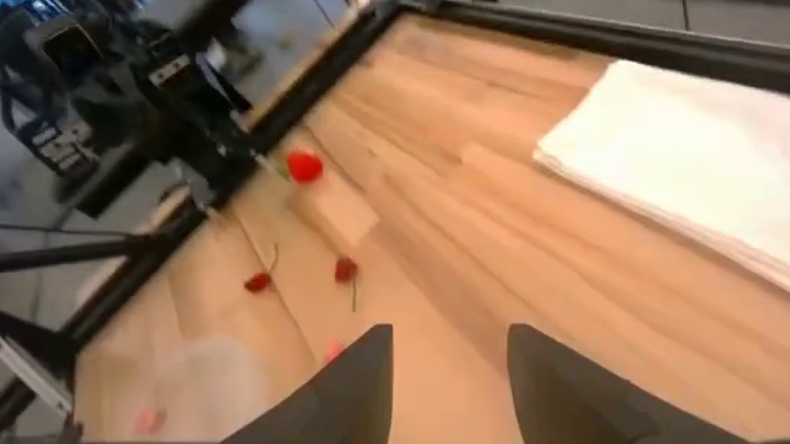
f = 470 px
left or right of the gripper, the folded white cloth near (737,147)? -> Right.
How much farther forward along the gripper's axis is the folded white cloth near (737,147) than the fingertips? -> 8.5 inches.
